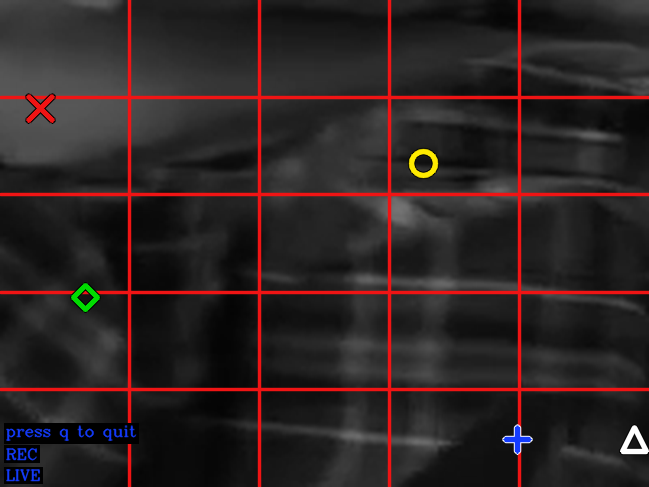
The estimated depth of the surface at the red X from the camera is 40 cm.
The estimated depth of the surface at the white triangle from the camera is 23 cm.
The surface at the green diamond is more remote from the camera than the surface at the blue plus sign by 17 cm.
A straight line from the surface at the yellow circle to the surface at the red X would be 15 cm long.
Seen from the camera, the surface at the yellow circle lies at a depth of 30 cm.
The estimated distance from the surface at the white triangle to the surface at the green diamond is 13 cm.
